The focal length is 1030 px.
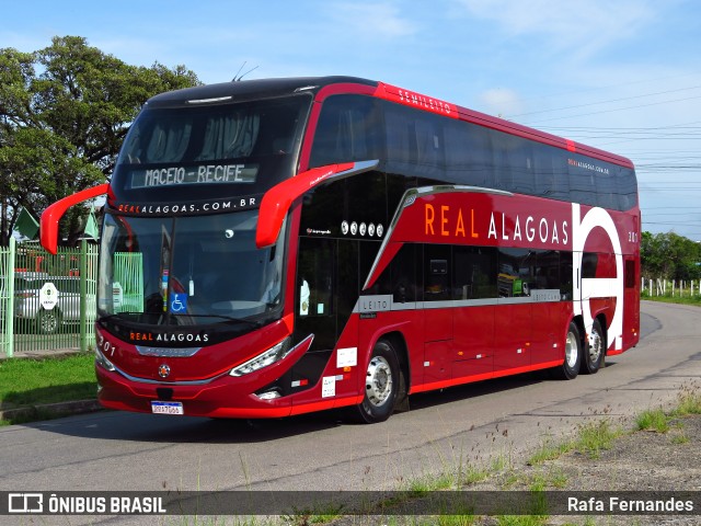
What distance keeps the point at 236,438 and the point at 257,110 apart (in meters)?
3.85

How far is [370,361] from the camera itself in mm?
13109

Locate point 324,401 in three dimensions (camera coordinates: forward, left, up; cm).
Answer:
(1202, 30, -161)

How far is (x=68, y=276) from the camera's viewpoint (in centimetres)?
2180

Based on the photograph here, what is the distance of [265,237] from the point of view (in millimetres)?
9883

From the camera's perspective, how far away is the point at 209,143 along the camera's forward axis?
1191 centimetres

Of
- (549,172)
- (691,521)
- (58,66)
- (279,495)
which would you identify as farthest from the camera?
(58,66)

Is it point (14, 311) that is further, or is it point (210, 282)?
point (14, 311)

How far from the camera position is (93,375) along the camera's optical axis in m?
18.2

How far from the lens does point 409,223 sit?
13.8m

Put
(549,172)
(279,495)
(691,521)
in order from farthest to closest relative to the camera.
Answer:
(549,172), (279,495), (691,521)

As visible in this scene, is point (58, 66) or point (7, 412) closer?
point (7, 412)

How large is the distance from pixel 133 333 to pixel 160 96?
3.09 meters

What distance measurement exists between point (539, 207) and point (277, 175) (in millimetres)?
7571

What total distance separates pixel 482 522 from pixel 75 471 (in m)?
4.50

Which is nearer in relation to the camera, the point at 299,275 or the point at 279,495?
the point at 279,495

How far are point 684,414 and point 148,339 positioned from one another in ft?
21.1

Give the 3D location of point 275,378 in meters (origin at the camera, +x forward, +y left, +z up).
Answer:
(11.28, 0.82, -1.26)

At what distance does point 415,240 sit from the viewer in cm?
1395

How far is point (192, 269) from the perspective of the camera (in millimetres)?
11461

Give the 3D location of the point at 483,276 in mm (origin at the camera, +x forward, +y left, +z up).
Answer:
(15961, -2054, -211)

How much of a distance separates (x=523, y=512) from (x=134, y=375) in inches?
227

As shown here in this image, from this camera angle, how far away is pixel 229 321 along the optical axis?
11.3m
